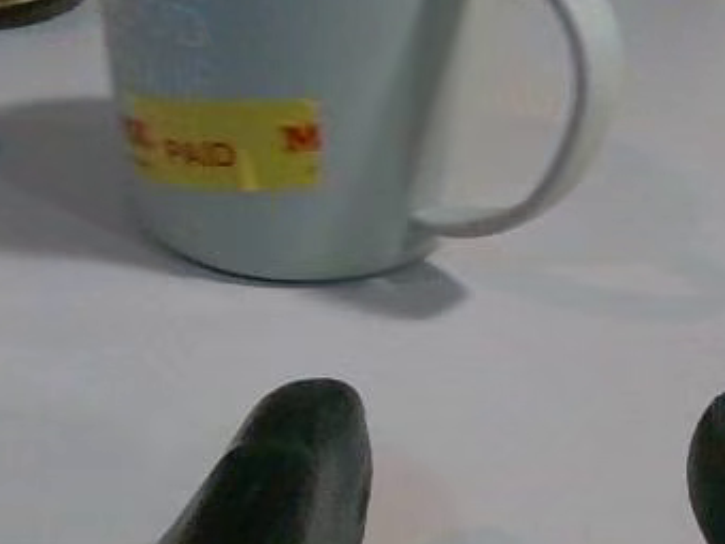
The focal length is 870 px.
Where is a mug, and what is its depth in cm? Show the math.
Pixel: (293, 75)
Endpoints: (109, 62), (621, 62)
Span in the image = 621 - 109 = 512 px
Physical span ≈ 9.2 cm
Distance from the camera = focal length × physical span / span in the image = 870 × 9.2 / 512 = 15.6 cm
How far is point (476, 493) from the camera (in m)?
0.13
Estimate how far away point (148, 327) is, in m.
0.15
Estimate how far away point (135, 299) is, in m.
0.16
